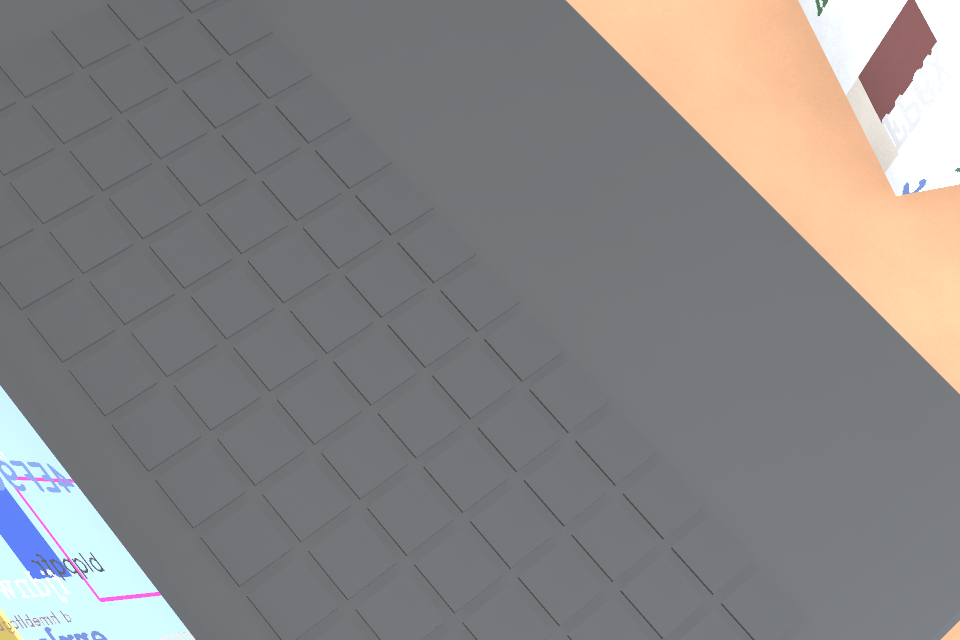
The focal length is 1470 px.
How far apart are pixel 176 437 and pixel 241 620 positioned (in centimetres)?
5.1

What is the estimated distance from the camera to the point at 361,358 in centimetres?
39.5

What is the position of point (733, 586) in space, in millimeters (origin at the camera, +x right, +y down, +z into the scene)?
(66, 70, 384)

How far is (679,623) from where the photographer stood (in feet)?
1.23

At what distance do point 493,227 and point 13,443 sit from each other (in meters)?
0.15

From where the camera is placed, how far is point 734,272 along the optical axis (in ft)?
1.42

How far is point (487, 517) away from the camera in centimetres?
38.0

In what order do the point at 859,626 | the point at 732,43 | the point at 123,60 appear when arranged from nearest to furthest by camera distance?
the point at 859,626
the point at 123,60
the point at 732,43

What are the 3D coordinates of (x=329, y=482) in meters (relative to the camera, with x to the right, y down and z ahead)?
(-0.039, 0.042, 0.377)

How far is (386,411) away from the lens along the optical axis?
0.39 meters

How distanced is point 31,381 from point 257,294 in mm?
63

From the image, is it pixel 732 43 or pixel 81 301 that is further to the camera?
pixel 732 43

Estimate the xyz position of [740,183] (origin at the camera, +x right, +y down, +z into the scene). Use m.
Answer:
(0.079, -0.042, 0.447)

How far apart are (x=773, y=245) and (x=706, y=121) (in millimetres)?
55

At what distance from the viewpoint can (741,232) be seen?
1.439 ft

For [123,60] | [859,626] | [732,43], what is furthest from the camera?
[732,43]

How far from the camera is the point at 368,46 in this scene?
0.45m

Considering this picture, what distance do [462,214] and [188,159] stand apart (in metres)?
0.08

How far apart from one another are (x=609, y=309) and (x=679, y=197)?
0.05m

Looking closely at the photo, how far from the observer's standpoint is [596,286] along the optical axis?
1.380ft

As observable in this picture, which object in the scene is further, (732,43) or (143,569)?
(732,43)

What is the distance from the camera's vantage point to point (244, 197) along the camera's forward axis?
413 mm
